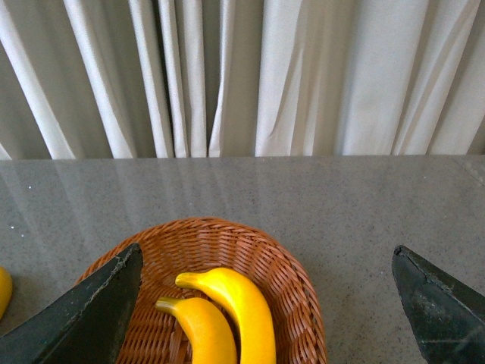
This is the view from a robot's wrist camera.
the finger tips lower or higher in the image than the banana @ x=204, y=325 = Higher.
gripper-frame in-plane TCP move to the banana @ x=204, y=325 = Left: 0.043 m, then down: 0.180 m.
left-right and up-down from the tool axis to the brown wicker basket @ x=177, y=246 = Left: 0.088 m, then down: 0.180 m.
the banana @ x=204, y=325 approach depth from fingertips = 0.098 m.
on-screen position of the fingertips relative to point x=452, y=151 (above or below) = Below.
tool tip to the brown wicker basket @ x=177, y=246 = 0.287 m.
